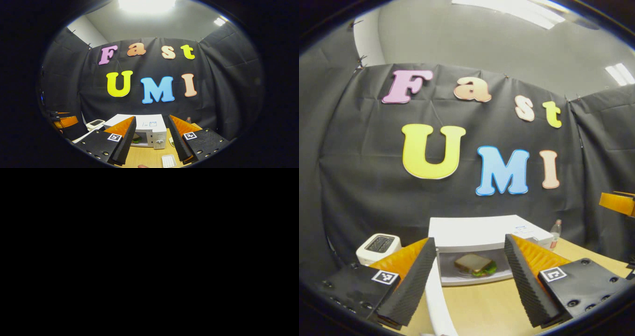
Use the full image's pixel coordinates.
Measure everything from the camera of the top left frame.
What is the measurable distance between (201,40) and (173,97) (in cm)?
111.8

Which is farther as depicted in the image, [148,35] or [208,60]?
[148,35]

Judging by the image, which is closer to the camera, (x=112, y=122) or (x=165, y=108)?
(x=112, y=122)

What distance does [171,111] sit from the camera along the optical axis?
0.755 m

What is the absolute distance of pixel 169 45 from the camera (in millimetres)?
875

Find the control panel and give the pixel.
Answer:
[159,141]

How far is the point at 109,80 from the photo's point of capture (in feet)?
2.506

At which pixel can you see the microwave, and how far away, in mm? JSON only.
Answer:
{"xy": [149, 125], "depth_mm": 422}

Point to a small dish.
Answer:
(171,141)

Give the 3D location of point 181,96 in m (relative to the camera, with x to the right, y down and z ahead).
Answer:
(0.350, 0.141, 0.787)

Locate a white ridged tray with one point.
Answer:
[169, 161]

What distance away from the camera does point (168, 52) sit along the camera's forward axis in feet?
2.795

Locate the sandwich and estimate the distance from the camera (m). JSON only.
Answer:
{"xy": [137, 139], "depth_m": 0.446}

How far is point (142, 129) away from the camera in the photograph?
36.5cm

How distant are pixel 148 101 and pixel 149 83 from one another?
217 mm

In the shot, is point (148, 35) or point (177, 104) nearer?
point (177, 104)

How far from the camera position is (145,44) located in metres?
0.851

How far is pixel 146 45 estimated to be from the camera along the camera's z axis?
84.8 cm

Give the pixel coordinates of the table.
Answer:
(147, 156)

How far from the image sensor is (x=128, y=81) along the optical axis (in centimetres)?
77.9

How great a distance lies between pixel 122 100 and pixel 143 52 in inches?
27.03

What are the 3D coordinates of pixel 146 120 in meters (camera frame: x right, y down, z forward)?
(-0.027, 0.295, 0.495)

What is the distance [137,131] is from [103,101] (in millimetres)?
585
